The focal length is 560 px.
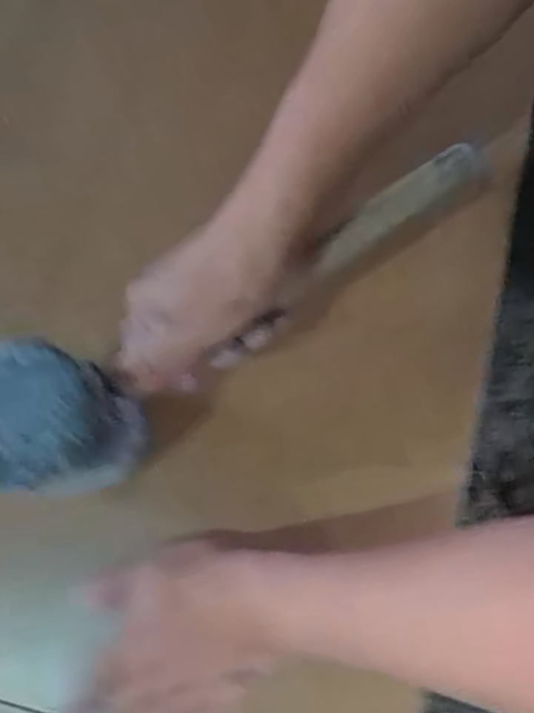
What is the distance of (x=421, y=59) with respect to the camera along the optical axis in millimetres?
276

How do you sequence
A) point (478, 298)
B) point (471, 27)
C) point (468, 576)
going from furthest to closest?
point (478, 298) > point (471, 27) > point (468, 576)

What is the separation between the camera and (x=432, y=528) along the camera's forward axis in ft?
1.19

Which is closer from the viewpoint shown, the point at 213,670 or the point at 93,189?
the point at 213,670

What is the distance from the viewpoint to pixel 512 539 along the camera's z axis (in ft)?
0.79

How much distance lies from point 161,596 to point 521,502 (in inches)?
10.81

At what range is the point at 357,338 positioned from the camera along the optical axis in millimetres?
406

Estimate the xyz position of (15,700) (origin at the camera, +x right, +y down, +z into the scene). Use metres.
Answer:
(-0.156, 0.213, 0.339)

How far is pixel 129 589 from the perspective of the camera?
34.0 cm

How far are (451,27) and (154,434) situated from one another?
0.935 ft

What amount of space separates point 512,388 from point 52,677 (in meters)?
0.39

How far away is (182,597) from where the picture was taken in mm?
326

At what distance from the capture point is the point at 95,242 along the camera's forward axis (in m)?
0.67

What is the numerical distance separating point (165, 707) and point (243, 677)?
49mm

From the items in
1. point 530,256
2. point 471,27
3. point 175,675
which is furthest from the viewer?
point 530,256

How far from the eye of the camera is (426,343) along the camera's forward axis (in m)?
0.41

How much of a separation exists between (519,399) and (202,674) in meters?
0.31

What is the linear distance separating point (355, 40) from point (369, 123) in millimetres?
37

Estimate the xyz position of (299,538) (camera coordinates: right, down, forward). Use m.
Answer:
(0.022, 0.121, 0.365)

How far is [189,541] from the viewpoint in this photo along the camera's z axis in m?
0.35

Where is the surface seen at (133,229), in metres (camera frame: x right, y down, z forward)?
(-0.157, -0.149, 0.680)

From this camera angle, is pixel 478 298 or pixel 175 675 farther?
pixel 478 298

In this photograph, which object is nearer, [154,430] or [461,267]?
[154,430]
